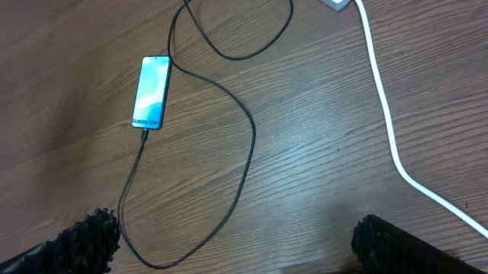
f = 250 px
* **the phone seen at [156, 64] longest dimension:** 15.8 cm
